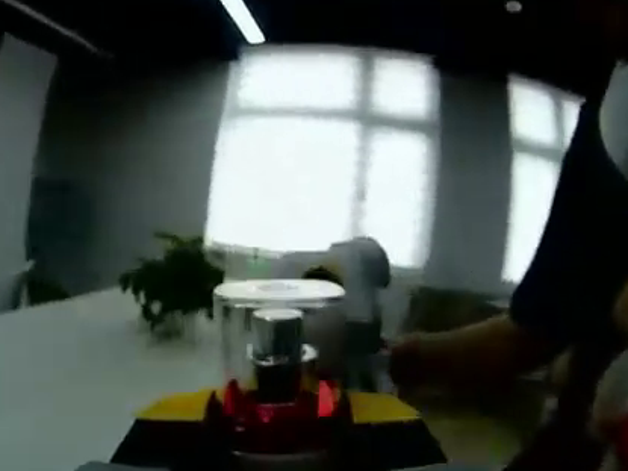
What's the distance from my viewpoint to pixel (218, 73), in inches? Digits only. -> 100.8
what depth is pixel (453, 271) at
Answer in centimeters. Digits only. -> 239.7
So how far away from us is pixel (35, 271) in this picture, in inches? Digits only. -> 108.3
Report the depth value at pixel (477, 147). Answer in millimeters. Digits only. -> 2350
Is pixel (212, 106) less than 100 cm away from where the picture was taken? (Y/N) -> N
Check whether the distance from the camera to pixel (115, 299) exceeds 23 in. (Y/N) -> Y
